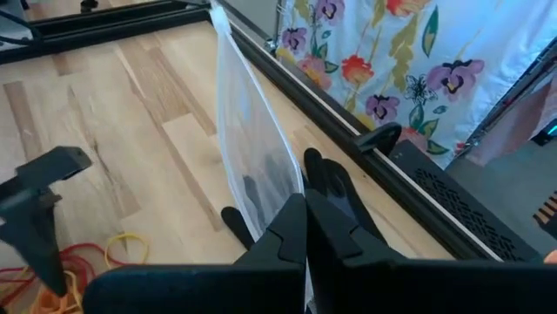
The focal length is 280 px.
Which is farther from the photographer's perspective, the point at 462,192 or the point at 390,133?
the point at 462,192

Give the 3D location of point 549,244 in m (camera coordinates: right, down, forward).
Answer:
(1.256, 0.403, 1.288)

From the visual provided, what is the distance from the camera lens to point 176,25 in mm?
529

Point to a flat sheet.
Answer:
(252, 131)

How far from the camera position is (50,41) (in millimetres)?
431

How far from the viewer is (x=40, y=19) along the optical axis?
0.458 meters

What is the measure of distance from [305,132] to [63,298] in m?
0.311

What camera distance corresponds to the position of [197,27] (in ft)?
1.759

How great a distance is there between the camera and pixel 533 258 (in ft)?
1.494

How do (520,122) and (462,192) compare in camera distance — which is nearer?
(462,192)

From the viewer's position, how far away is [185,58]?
47.1 centimetres

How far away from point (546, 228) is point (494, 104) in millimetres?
909

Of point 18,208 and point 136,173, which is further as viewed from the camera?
point 136,173

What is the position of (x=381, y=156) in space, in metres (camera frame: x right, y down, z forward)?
(0.134, -0.001, 0.360)

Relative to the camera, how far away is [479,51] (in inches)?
33.58

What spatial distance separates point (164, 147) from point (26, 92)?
8.65 inches

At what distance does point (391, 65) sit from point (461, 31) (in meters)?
0.274

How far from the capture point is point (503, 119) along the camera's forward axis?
4.391 feet
